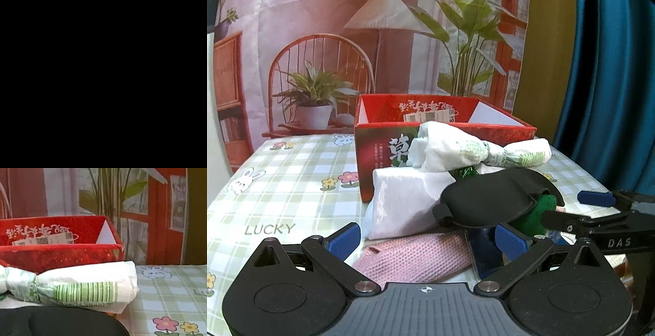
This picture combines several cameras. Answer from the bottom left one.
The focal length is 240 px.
Operator: What's the distance from my viewpoint to the red box at pixel (69, 257)?
A) 6.1cm
B) 27.8cm
C) 2.9cm
D) 13.1cm
Robot: B)
Operator: Is it the point at (90, 177) or the point at (186, 318) that's farther from the camera?
A) the point at (90, 177)
B) the point at (186, 318)
Robot: A)
Operator: Estimate the true distance between the red box at pixel (69, 257) and the point at (109, 172).
A) 229.5cm
B) 42.5cm
C) 130.8cm
D) 74.5cm
Robot: B)
Operator: Assess if the point at (87, 222) is at a larger distance from the camera than the point at (185, 217).
A) No
B) Yes
Robot: A)
Operator: Estimate how far from the lens the point at (194, 318) is.
A) 175.3cm
B) 378.9cm
C) 37.5cm
D) 81.1cm
Robot: C)
Operator: Range to the point at (43, 223)?
A) 22.8cm
B) 4.9cm
C) 10.6cm
D) 49.2cm
Robot: D)
